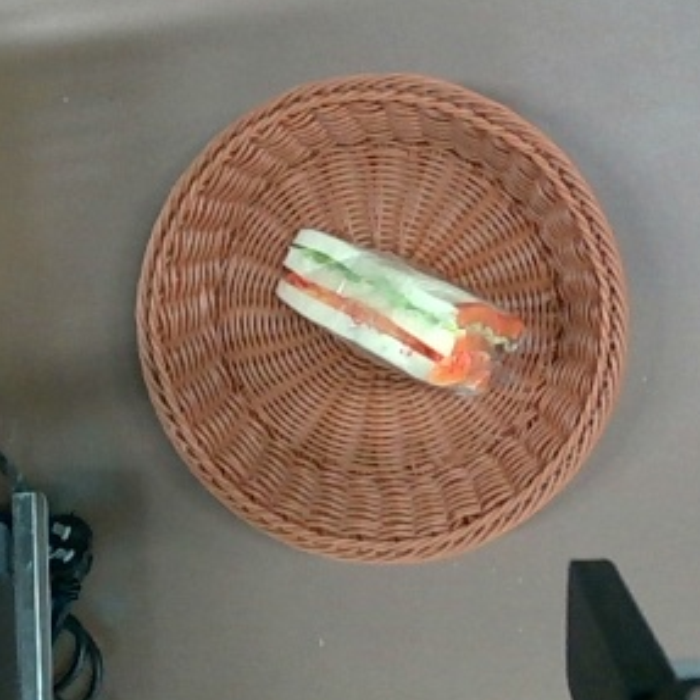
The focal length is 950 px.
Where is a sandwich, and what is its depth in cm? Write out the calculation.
Location: (391, 308)
Opposite edges: (373, 355), (416, 270)
Size in the image = √((416 − 373)² + (355 − 270)²) = 95 px
Physical size ≈ 5.3 cm
Distance from the camera = focal length × physical size / size in the image = 950 × 5.3 / 95 = 53.0 cm
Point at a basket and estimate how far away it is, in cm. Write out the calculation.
Location: (254, 462)
Opposite edges: (137, 319), (628, 319)
Size in the image = 628 − 137 = 491 px
Physical size ≈ 29.2 cm
Distance from the camera = focal length × physical size / size in the image = 950 × 29.2 / 491 = 56.5 cm
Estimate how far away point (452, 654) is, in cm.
63.1
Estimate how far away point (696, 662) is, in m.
0.624
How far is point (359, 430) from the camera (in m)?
0.612
